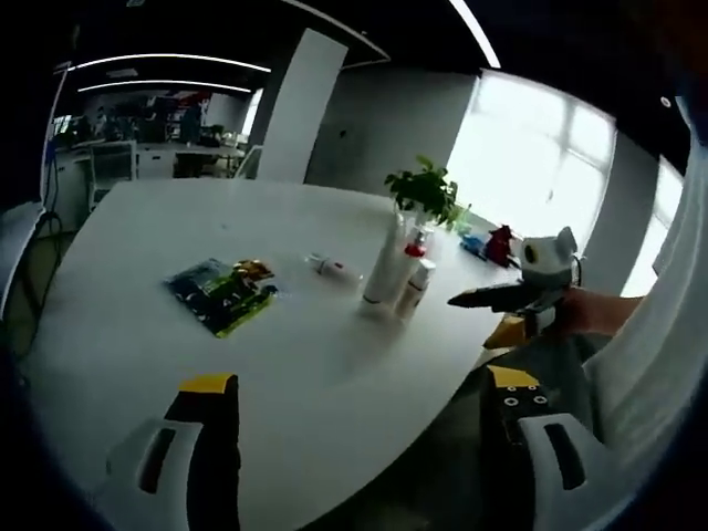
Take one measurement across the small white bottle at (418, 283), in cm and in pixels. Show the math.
Actual size ≈ 10.7 cm
Edge pixels: (399, 316), (431, 261)
Size in the image = sqrt((431 - 399)^2 + (316 - 261)^2) = 64 px
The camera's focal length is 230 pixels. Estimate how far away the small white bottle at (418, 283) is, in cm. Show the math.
Depth = focal length * actual size / size in the image = 230 * 10.7 / 64 = 38.5 cm
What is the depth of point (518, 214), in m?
1.97
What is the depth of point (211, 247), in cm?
41.9
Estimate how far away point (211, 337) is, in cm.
24.4
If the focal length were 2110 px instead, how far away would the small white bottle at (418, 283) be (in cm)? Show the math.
Depth = focal length * actual size / size in the image = 2110 * 10.7 / 64 = 352.8 cm
